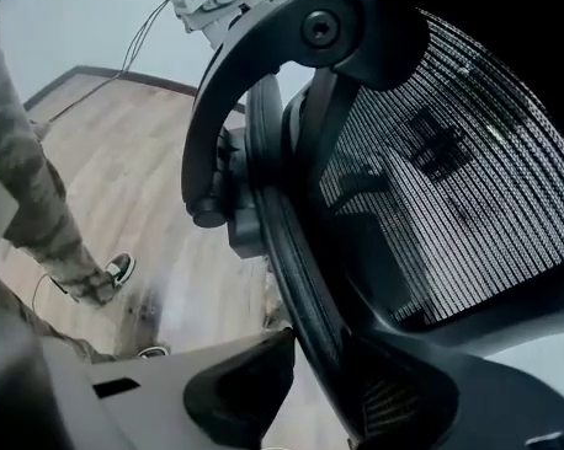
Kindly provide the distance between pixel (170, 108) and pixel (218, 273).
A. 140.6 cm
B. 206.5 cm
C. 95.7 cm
A
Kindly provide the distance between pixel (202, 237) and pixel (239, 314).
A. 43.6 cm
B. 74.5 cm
A
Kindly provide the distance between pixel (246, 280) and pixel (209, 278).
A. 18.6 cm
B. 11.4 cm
A
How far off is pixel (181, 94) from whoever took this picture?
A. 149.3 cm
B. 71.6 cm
A
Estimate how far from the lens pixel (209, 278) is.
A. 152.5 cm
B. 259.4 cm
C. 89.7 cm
C
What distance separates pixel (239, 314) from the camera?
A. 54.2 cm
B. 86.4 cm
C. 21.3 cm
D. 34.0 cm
B
